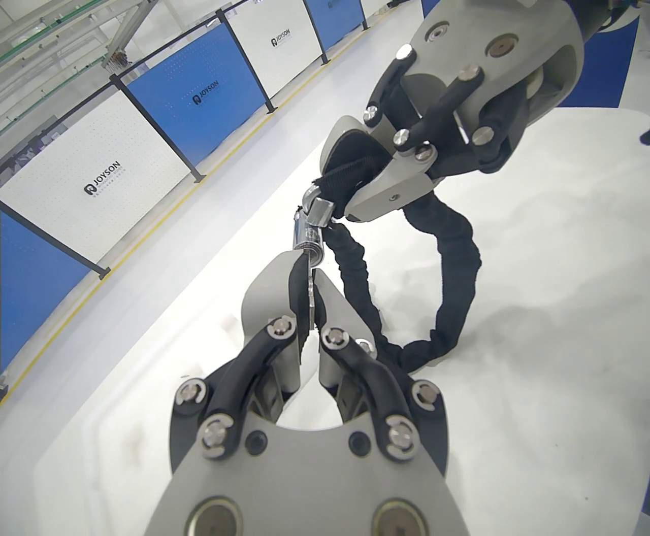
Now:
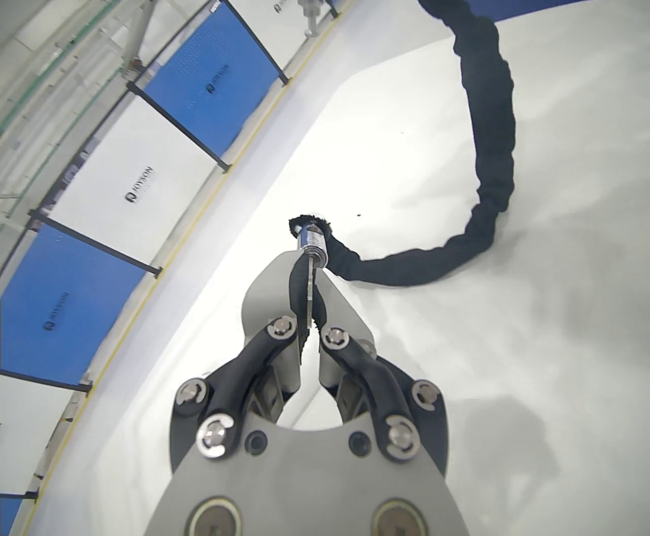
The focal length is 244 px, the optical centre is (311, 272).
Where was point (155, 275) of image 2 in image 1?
[100, 275]
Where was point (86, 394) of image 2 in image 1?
[1, 399]
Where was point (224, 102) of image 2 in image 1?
[208, 115]
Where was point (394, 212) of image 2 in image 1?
[369, 251]
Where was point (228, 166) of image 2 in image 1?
[202, 177]
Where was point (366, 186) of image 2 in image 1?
[347, 225]
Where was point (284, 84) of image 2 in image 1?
[269, 112]
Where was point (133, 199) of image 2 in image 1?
[92, 191]
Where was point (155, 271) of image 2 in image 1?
[101, 271]
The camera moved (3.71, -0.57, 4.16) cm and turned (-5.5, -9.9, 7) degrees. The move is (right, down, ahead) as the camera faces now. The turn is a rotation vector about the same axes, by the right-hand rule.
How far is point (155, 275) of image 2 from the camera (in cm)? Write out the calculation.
Same point in image 1: (100, 275)
Lens distortion: too large to triangulate
Estimated depth ~ 232.1 cm
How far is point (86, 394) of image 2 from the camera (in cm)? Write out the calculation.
Same point in image 1: (1, 399)
Lens distortion: too large to triangulate
Estimated depth ~ 206.1 cm
